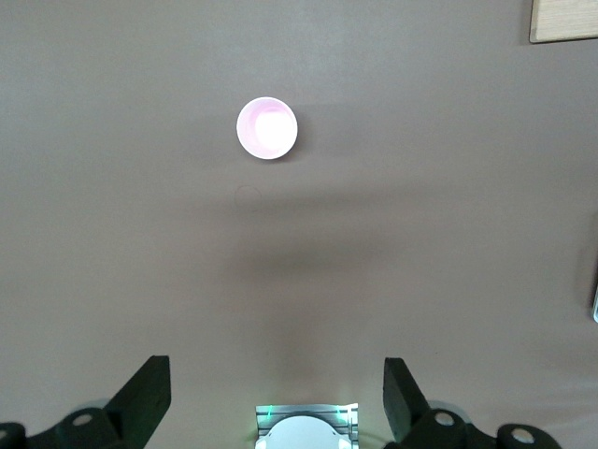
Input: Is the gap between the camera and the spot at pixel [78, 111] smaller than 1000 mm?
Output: Yep.
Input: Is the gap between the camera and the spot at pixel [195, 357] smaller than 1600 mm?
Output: Yep.
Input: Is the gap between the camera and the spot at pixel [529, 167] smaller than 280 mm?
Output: Nope.
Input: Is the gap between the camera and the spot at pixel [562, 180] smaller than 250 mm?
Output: Nope.
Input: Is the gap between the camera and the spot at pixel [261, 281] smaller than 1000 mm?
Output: Yep.
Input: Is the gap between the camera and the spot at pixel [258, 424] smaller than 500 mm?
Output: Nope.
